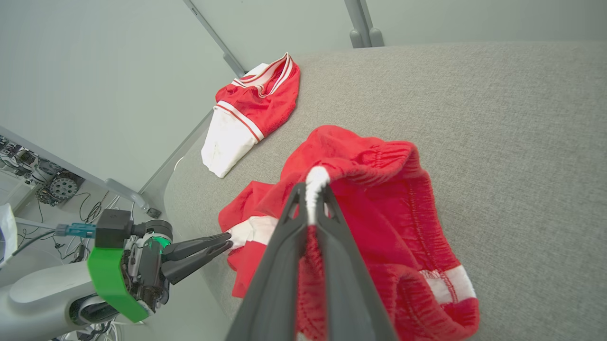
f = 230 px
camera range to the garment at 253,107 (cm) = 37.5
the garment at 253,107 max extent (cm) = 22.7
